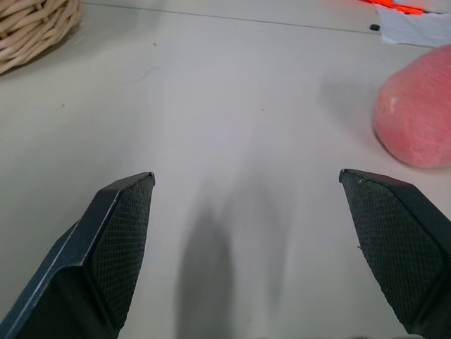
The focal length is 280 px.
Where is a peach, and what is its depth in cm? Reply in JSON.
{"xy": [416, 116], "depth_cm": 15.3}
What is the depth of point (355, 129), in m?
0.19
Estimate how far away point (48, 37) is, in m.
0.22
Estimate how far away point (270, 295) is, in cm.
11.8
